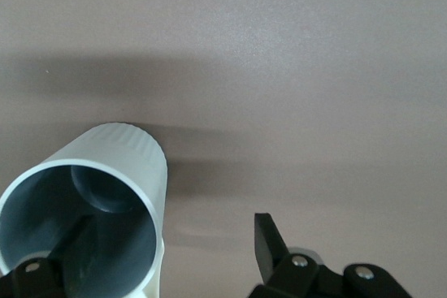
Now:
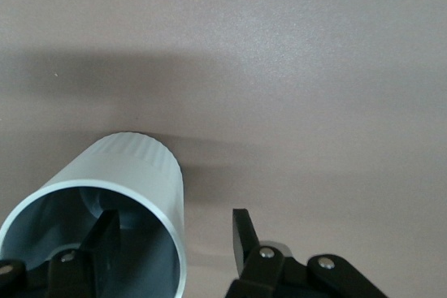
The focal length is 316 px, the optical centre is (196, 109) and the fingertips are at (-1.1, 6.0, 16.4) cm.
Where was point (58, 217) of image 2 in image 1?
[51, 199]
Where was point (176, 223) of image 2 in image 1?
[158, 209]
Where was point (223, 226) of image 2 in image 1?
[209, 210]
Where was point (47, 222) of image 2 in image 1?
[40, 203]
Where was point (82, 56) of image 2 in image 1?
[71, 54]
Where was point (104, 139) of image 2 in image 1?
[94, 128]
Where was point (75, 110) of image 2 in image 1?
[67, 104]
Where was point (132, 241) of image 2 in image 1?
[121, 223]
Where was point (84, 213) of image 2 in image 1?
[74, 196]
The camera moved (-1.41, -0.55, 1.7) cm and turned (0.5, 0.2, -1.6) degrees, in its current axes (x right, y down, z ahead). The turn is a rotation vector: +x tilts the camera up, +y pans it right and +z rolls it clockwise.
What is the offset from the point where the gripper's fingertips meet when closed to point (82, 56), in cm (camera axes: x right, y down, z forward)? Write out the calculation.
In image 1: (71, 54)
Lens distortion: small
With the camera's turn undone = (71, 54) rotated by (-0.5, -0.2, 1.6) degrees = (71, 53)
Shift in x = 71 - 82 = -11 px
Pixels from centre = 71 - 196 = -125 px
Depth = (focal length × move right - pixels from centre × move ahead) / shift = (316 × (-1.41) - (-125) × 1.7) / (-11) = (-445.56 - (-212.5)) / (-11) = -233.06 / (-11) = 21.2 cm
Right of the camera = (x - centre x) × depth / focal length = (82 - 196) × 21.2 / 316 = -7.6 cm
Down from the camera = (y - centre y) × depth / focal length = (56 - 109) × 21.2 / 316 = -3.6 cm
Offset = (right, down, depth) - fingertips = (-7.6, -3.6, 21.2) - (-1.1, 6.0, 16.4) = (-6.5, -9.6, 4.8) cm
Between the fingers? no
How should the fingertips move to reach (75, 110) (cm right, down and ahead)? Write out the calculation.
In image 1: (67, 104)
Lens distortion: small
With the camera's turn undone = (67, 104) rotated by (-0.5, -0.2, 1.6) degrees = (66, 103)
Shift in x = 66 - 75 = -9 px, too small to triangulate
Depth ≈ 21.8 cm
Right of the camera = (x - centre x) × depth / focal length = (75 - 196) × 21.8 / 316 = -8.3 cm
Down from the camera = (y - centre y) × depth / focal length = (110 - 109) × 21.8 / 316 = 0.1 cm
Offset = (right, down, depth) - fingertips = (-8.3, 0.1, 21.8) - (-1.1, 6.0, 16.4) = (-7.2, -5.9, 5.4) cm
Between the fingers? no
